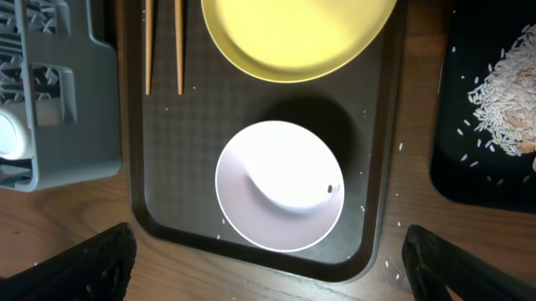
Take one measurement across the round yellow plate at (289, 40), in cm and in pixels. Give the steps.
Physical span ≈ 15.0 cm
Edges: (214, 41), (370, 41)
Apparent span = 370 − 214 = 156 px
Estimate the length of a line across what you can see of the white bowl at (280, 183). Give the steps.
Physical span ≈ 12.2 cm
Edges: (279, 121), (279, 251)
Apparent span = 251 − 121 = 130 px
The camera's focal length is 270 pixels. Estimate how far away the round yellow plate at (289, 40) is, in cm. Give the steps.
Distance = focal length × physical span ÷ apparent span = 270 × 15.0 ÷ 156 = 26.0 cm
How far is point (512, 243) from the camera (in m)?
0.228
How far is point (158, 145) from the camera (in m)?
0.340
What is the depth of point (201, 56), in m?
0.304
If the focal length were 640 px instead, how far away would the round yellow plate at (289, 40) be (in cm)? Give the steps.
Distance = focal length × physical span ÷ apparent span = 640 × 15.0 ÷ 156 = 61.5 cm
